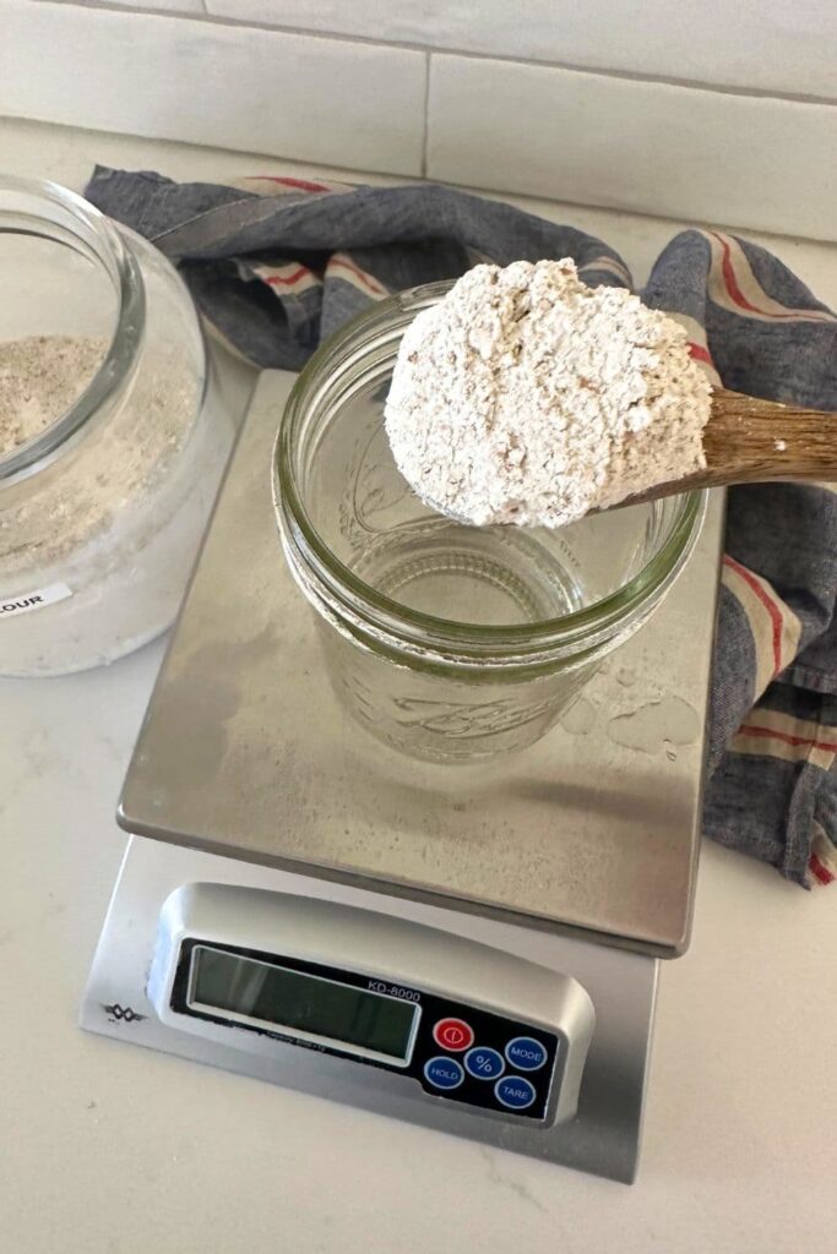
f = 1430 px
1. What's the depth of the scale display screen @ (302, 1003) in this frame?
Its depth is about 40.8 cm.
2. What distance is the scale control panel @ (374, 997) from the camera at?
Roughly 40.3 cm from the viewpoint.
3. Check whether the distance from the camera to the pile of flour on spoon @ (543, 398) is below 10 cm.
no
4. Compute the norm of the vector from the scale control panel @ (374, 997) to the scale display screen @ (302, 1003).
Looks like 2.2 cm.
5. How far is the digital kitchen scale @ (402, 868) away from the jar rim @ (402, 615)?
Straight line: 10.0 cm.
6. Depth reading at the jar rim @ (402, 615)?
32.8 cm.
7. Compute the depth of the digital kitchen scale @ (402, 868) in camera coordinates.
The depth is 39.9 cm.
